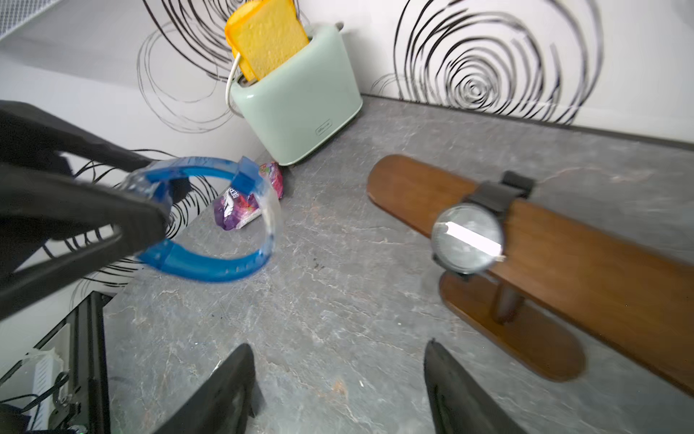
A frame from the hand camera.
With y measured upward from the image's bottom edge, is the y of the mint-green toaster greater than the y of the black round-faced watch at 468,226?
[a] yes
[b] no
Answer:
a
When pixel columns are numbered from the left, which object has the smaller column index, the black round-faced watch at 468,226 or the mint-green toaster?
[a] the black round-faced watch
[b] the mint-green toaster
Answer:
b
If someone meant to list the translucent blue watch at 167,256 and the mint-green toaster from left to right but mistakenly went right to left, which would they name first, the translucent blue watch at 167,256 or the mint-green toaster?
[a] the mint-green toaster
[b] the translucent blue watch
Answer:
a
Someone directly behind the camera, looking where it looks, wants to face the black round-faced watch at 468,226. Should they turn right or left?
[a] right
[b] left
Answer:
a
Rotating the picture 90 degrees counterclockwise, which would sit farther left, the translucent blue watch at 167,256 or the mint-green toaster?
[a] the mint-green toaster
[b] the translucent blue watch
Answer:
a
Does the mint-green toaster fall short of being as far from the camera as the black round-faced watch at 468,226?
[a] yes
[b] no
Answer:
b
